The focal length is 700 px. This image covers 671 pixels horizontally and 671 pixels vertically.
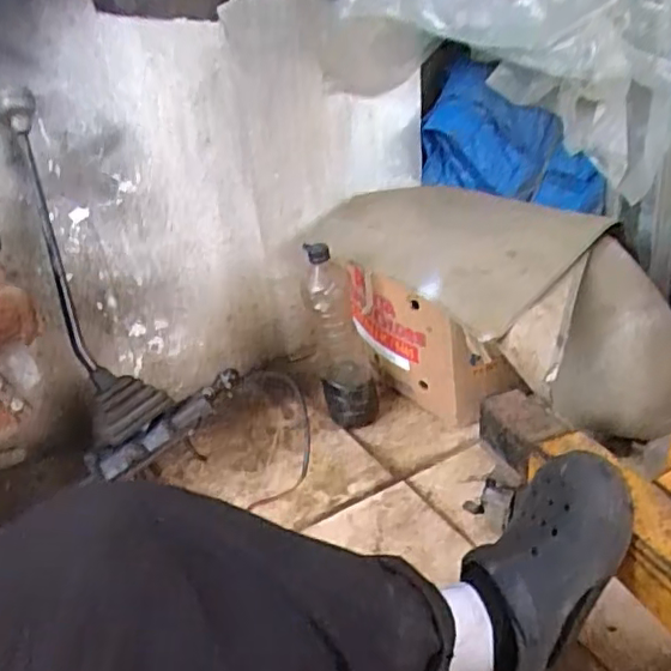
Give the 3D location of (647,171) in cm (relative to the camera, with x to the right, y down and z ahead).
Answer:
(54.1, -28.3, 121.0)

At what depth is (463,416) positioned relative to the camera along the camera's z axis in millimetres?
1111

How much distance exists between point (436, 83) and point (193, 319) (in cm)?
63.4

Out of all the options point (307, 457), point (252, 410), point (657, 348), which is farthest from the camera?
point (252, 410)

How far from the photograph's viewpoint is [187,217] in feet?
3.782

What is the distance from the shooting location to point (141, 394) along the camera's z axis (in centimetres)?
98.5

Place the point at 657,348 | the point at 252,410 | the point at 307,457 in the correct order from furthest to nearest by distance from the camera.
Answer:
the point at 252,410 > the point at 307,457 > the point at 657,348

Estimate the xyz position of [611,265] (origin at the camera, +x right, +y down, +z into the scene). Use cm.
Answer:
(38.7, -9.8, 97.9)

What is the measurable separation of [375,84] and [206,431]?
2.268 feet

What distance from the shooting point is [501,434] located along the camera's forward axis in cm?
87.5

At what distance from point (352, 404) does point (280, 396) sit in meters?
0.162

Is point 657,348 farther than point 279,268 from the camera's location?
No

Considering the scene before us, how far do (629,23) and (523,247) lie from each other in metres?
0.420

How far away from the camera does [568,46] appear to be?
3.895ft

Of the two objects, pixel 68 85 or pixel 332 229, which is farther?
pixel 332 229

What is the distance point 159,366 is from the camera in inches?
47.83

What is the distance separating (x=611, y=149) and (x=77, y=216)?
894 mm

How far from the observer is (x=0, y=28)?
0.931 m

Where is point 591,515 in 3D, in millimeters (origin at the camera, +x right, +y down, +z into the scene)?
(237, 167, 646)

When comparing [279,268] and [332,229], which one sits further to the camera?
[279,268]

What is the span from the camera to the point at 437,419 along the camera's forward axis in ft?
3.694

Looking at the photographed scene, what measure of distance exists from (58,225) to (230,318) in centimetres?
32.3

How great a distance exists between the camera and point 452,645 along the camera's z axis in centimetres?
62.1
